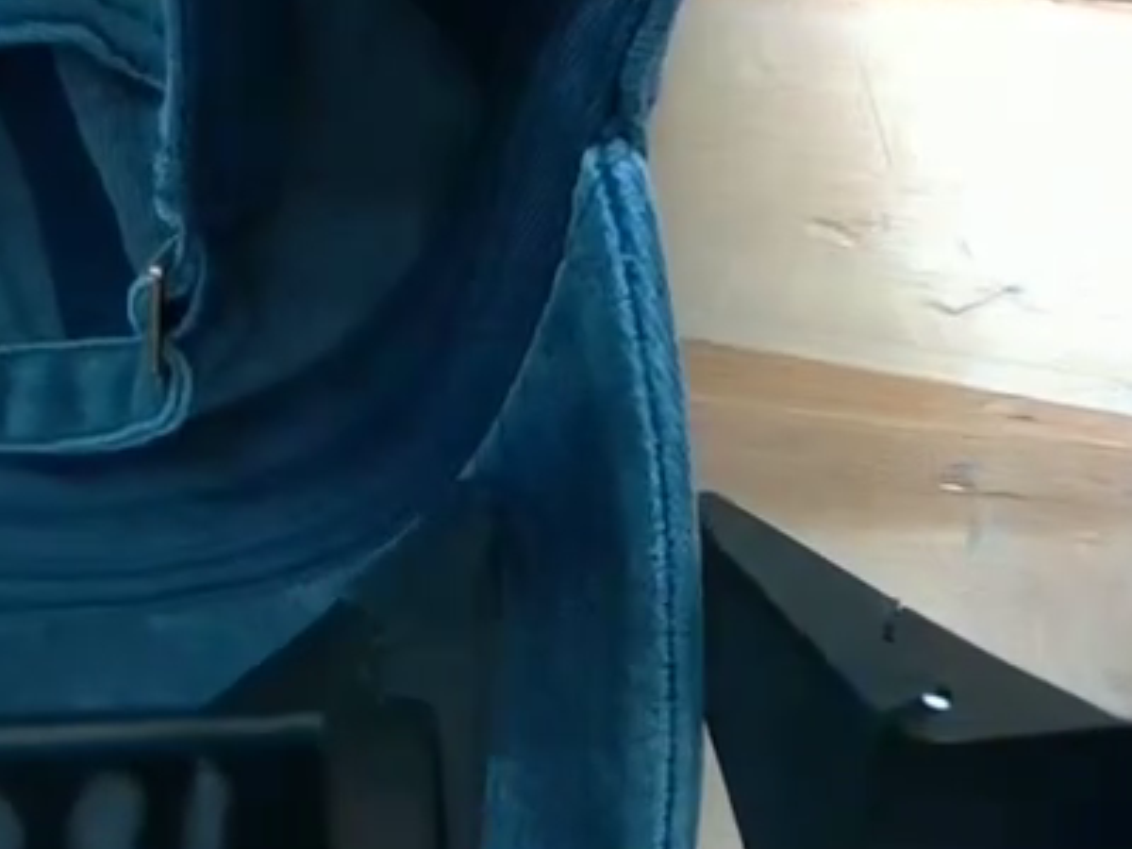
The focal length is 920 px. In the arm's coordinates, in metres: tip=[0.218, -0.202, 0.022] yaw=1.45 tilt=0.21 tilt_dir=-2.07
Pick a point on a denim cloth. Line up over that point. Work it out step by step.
Denim cloth: pixel (134, 256)
Spot straight below the gripper: (602, 527)
Error right in the picture ~ -0.071 m
Error up in the picture ~ 0.029 m
Picture right, in the arm's axes = (cos(yaw), sin(yaw)) = (cos(1.45), sin(1.45)) = (0.121, 0.993)
Picture up, in the arm's axes = (-sin(yaw), cos(yaw)) = (-0.993, 0.121)
Move = error right * picture right + error up * picture up = -0.071 * (0.121, 0.993) + 0.029 * (-0.993, 0.121) = (-0.037, -0.067) m
Goal = tip + move = (0.218, -0.202) + (-0.037, -0.067) = (0.181, -0.269) m
Length of the move = sqrt((-0.037)**2 + (-0.067)**2) = 0.077 m
Lined up to begin with (within 0.02 m)? 0.077 >= 0.02, so no
